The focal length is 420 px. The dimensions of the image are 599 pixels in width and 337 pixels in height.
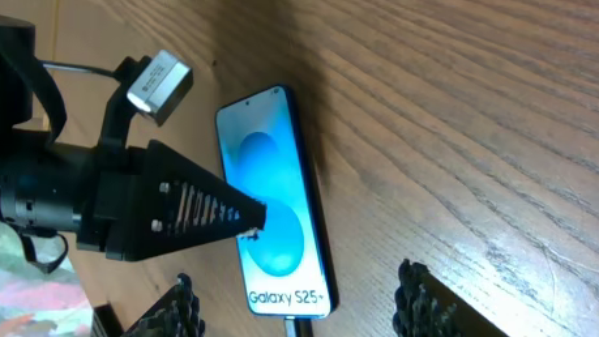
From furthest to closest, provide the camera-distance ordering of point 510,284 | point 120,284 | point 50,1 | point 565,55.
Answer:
point 50,1
point 120,284
point 510,284
point 565,55

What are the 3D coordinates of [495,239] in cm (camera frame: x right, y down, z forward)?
(9.1, 3.3, 20.0)

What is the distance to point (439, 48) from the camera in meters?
0.212

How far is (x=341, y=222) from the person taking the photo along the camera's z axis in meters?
0.267

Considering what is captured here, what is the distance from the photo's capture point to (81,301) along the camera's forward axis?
3.440 ft

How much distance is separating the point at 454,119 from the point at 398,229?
6.7cm

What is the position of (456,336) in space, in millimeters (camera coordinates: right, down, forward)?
(25, 27, 69)

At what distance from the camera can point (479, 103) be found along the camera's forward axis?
0.655ft

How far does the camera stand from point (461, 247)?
0.212 m

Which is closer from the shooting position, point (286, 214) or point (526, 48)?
point (526, 48)

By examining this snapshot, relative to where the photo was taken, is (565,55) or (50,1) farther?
(50,1)

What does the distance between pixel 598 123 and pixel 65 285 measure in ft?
3.641

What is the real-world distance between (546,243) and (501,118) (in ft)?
0.188

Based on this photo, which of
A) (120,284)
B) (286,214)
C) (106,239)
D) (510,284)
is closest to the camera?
(510,284)

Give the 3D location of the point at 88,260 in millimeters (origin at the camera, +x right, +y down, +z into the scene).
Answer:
(-332, 144, 654)

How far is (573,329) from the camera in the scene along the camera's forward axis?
0.180 metres

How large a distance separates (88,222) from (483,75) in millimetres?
214

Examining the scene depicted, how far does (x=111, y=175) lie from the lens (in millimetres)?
228

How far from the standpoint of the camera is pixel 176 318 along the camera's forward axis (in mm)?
83

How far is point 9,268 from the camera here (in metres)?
0.886

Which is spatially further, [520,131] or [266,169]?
[266,169]

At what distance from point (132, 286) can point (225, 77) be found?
12.74 inches
